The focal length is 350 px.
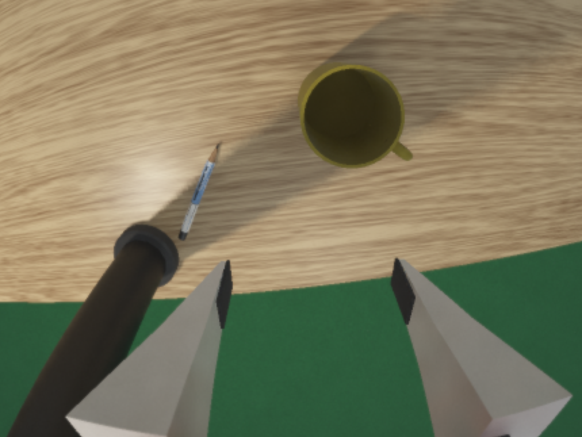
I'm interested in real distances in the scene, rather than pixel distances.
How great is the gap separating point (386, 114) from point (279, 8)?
6.14 inches

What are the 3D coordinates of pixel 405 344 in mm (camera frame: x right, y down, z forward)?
(562, 620, 1603)

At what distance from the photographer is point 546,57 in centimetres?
32.8

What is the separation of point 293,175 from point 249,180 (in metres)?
0.050

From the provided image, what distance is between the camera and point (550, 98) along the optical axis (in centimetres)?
35.1

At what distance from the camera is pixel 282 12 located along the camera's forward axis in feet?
1.057

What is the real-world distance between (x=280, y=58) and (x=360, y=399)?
1933 millimetres

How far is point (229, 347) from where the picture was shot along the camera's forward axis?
5.251 ft

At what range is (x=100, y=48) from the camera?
1.085 feet

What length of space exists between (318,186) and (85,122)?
0.967 feet

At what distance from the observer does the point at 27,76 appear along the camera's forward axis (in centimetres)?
33.8

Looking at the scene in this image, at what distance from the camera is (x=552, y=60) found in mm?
329

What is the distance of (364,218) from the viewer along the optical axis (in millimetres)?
426

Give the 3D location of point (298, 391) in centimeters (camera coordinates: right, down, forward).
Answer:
(4.0, 93.8, 175.9)

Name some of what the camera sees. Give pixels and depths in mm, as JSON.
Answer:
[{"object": "mug", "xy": [351, 115], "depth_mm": 367}, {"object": "pencil", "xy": [198, 195], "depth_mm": 402}]
